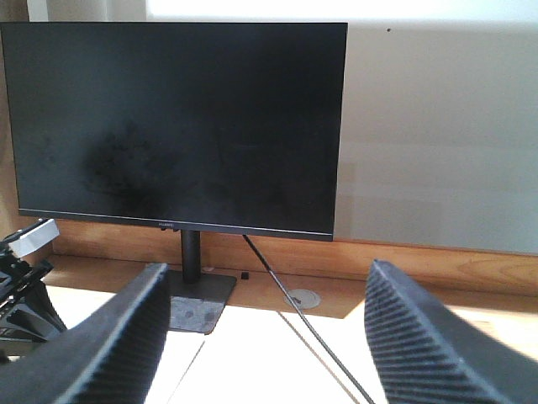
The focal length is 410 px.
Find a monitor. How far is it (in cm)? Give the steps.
Position in the image: (191, 128)
Edges: (15, 162), (337, 162)
Apparent size = 337 - 15 = 322 px
True size: about 53.7 cm
Depth = focal length * true size / apparent size = 410 * 53.7 / 322 = 68.4 cm
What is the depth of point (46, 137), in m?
0.69
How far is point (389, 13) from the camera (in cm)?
124.9
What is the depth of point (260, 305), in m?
0.77
